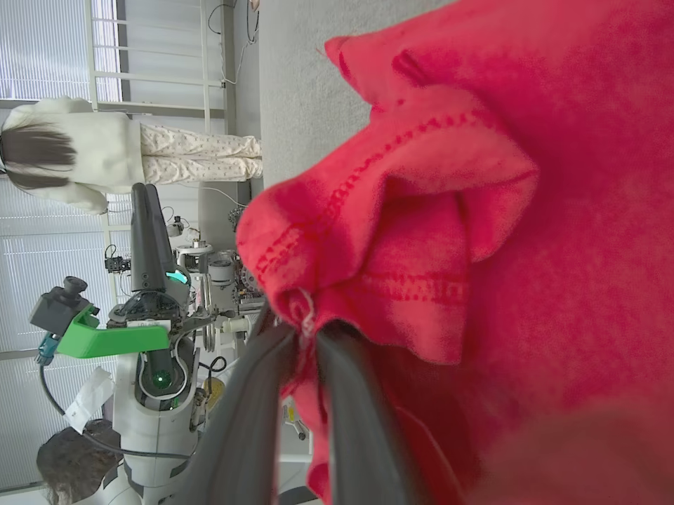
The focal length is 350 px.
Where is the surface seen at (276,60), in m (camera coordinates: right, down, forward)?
(-0.072, -0.228, 0.401)

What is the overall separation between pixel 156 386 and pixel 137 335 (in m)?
0.071

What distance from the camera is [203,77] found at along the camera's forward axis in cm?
287.8

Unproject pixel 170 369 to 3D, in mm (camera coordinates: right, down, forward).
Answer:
(-148, 105, 293)

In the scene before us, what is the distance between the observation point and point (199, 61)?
2.861 m

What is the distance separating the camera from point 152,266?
0.272 m

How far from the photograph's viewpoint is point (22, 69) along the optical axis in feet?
7.396

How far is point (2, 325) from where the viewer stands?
234.3 centimetres

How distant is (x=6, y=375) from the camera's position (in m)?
2.389

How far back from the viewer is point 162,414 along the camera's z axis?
29.7 centimetres

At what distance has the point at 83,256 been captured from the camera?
2510 millimetres

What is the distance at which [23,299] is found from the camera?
2.376 meters

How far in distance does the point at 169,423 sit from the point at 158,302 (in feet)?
0.384

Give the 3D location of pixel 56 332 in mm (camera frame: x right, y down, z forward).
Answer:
(-232, 67, 256)
